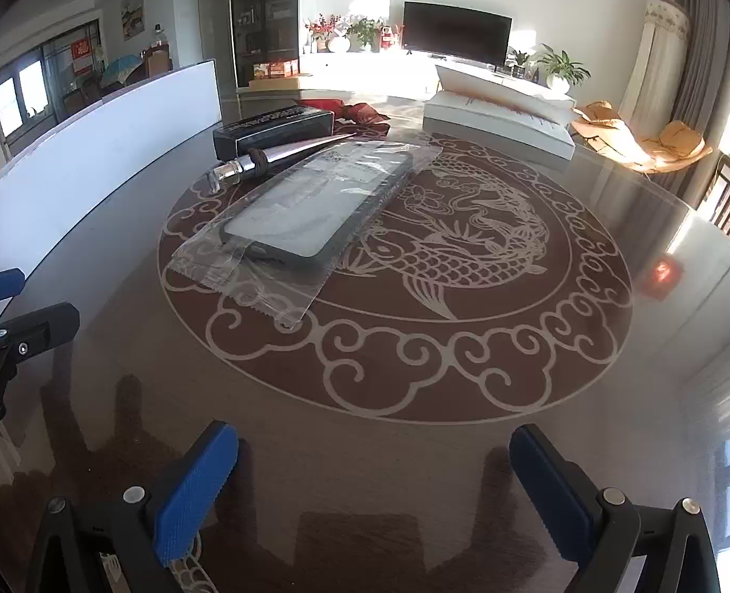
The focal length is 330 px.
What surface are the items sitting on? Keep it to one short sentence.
They're on a glossy dark brown table with a decorative fish and scroll pattern.
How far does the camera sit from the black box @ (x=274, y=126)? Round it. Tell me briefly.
The black box @ (x=274, y=126) has a depth from the camera of 25 cm.
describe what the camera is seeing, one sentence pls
Two blue-padded gripper fingers face a glossy brown table holding a phone-shaped item in a clear plastic wrapper, a black box, a metallic pen-like tool and something red, with a TV and plants in the background.
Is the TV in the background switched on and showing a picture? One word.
No
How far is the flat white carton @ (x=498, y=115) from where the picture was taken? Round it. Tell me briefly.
The estimated depth of the flat white carton @ (x=498, y=115) from the camera is 35 cm.
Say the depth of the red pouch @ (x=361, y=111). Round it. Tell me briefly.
In camera coordinates, the red pouch @ (x=361, y=111) has a depth of 33 cm.
